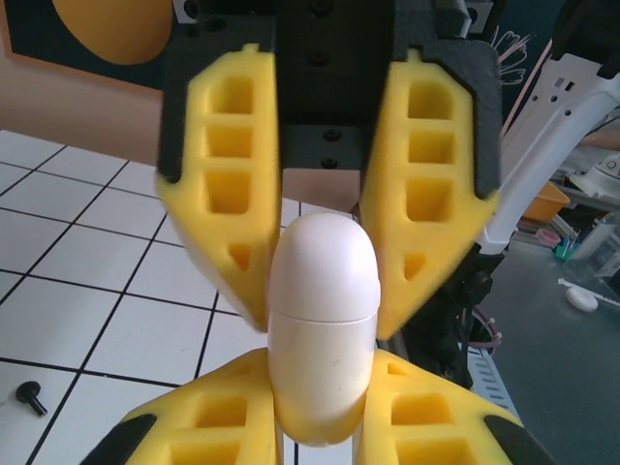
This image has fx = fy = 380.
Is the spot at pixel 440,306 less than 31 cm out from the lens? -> No
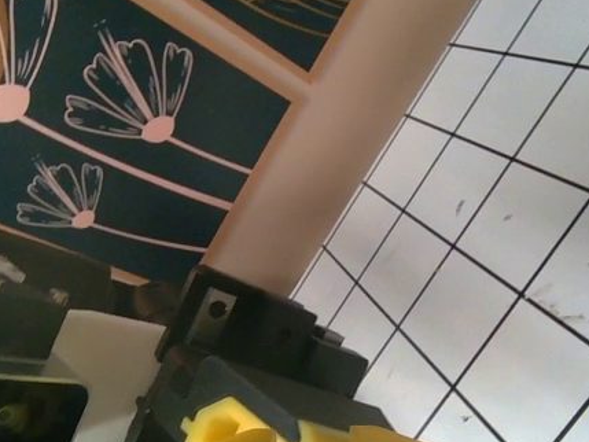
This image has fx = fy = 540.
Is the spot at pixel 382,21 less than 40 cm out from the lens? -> No
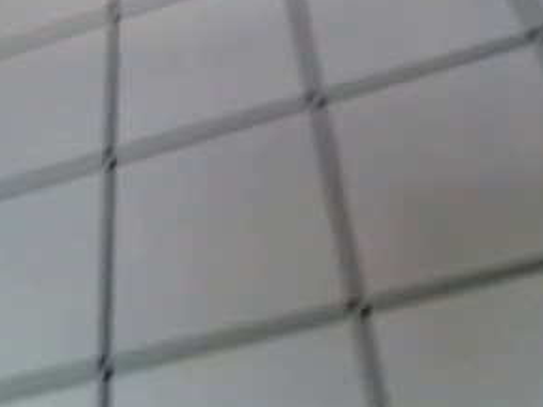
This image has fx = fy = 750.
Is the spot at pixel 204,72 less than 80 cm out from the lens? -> Yes
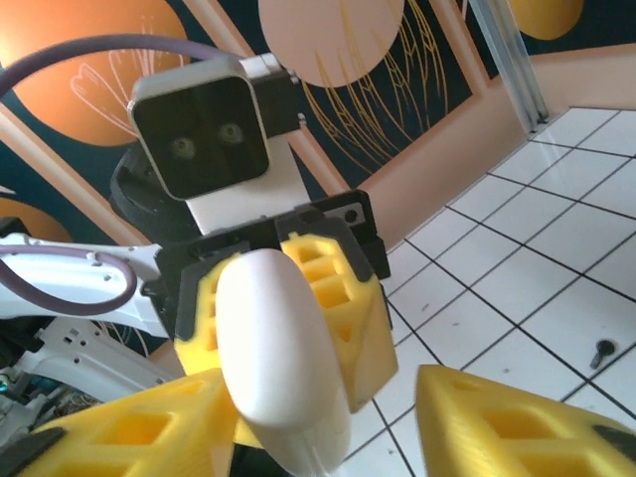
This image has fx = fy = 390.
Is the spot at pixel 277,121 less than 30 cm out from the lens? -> Yes
